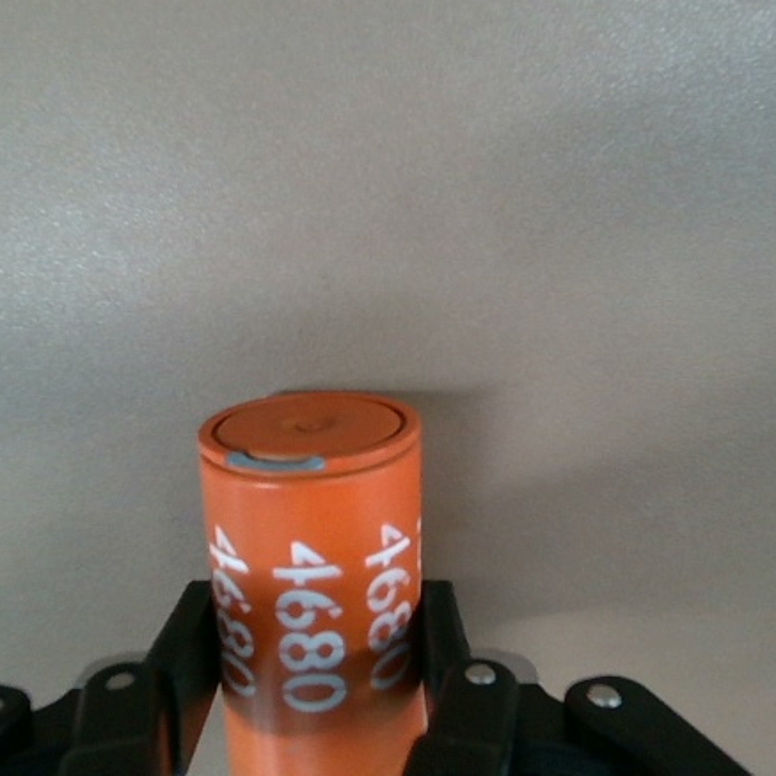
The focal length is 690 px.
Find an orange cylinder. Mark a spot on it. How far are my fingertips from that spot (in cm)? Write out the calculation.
Where the fingertips would meet: pixel (321, 617), depth ≈ 16.4 cm
Orange cylinder: pixel (309, 475), depth ≈ 11.7 cm
Forward = object depth − fingertip depth = 11.7 − 16.4 = -4.7 cm
Right of the fingertips ≈ 0.1 cm
Down from the fingertips ≈ -4.2 cm
Distance = √(forward² + right² + down²) = √((-4.7)² + 0.1² + (-4.2)²) = 6.3 cm
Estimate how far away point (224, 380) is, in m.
0.162
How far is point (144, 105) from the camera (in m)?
0.150
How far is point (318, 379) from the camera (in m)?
0.159
